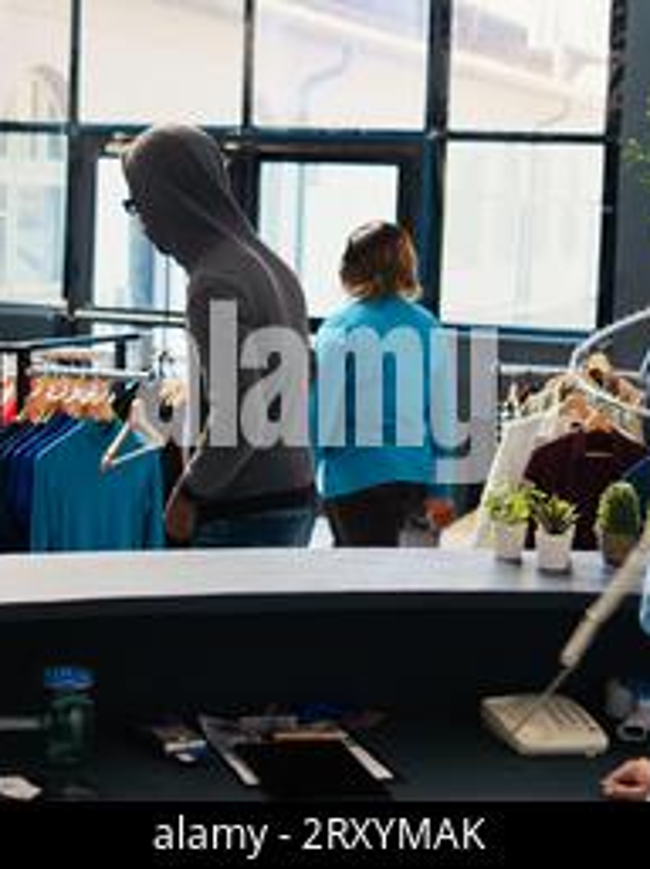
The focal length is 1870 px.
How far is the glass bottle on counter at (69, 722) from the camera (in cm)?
253.7
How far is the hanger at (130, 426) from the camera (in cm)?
451.6
